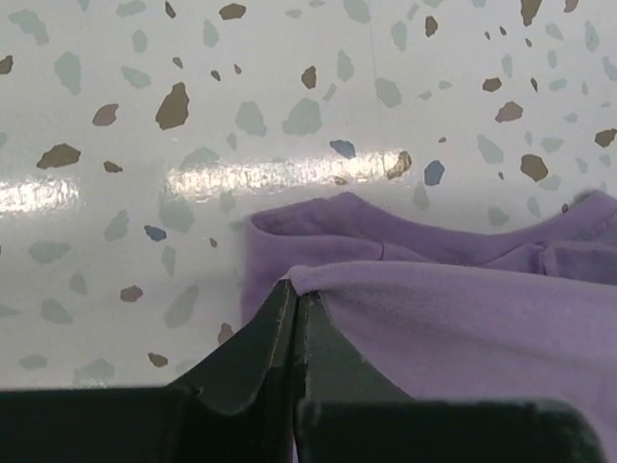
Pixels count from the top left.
For this image, determine the depth of the spot at (x=250, y=215).
=> ~25.6 centimeters
Where along the depth axis is the spot at (x=162, y=340), counting from the camera?
=> ~24.7 centimeters
What's the distance from my viewpoint to the spot at (x=240, y=270)?
=> ~25.6 centimeters
